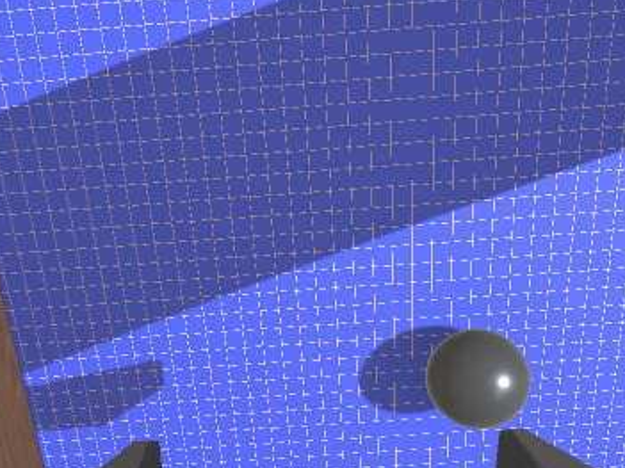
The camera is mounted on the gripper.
depth reading for the ball at (478, 379): 20.9 cm
pixel (227, 59) depth estimate: 21.9 cm
pixel (353, 38) z distance from camera: 22.0 cm
